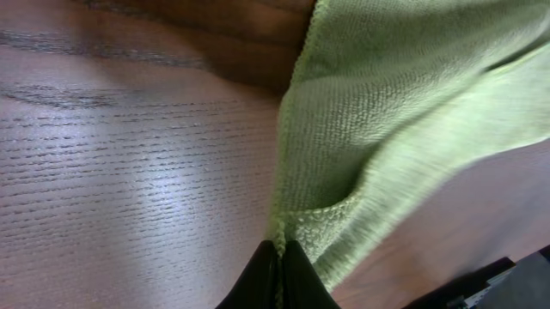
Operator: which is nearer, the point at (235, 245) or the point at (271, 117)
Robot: Going with the point at (271, 117).
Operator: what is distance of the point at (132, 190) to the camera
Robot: Somewhere near 0.130 meters.
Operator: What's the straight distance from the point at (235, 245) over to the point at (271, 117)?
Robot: Estimated: 0.093 meters.
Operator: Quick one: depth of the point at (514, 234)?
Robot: Approximately 0.503 meters.
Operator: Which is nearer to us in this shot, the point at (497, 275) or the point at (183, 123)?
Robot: The closer one is the point at (183, 123).
